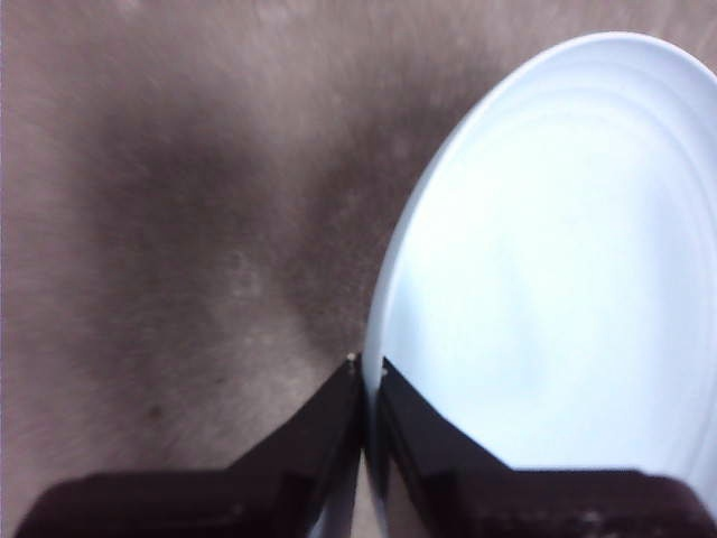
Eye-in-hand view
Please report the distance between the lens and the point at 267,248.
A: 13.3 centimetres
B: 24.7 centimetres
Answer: B
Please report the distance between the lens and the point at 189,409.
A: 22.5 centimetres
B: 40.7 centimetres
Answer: A
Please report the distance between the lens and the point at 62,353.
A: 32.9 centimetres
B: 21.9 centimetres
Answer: B
